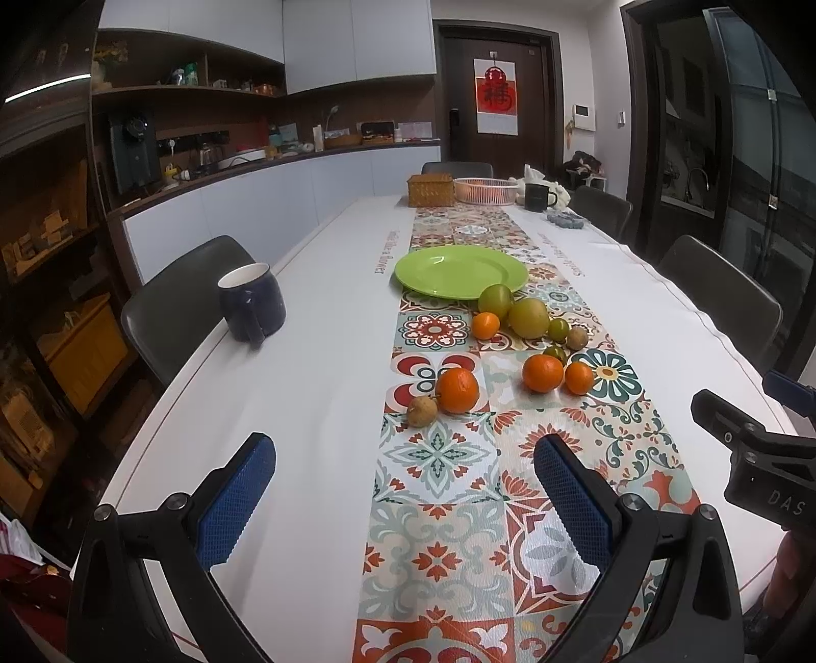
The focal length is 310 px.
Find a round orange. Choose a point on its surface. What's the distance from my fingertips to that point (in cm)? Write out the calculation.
Where the fingertips would meet: at (404, 428), depth: about 13.1 cm
Round orange: at (457, 387), depth: about 27.0 cm
Forward = object depth - fingertip depth = 27.0 - 13.1 = 13.9 cm
Right of the fingertips: about 4.7 cm
Down from the fingertips: about 0.1 cm
Distance = sqrt(forward^2 + right^2 + down^2) = sqrt(13.9^2 + 4.7^2 + 0.1^2) = 14.7 cm
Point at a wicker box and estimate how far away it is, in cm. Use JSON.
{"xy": [432, 189], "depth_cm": 98.4}
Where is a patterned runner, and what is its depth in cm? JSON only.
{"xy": [474, 569], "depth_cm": 17.0}
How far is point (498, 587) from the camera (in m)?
0.16
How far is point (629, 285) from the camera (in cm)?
49.3
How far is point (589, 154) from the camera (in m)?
1.84
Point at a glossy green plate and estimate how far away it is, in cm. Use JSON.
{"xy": [449, 272], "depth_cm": 53.5}
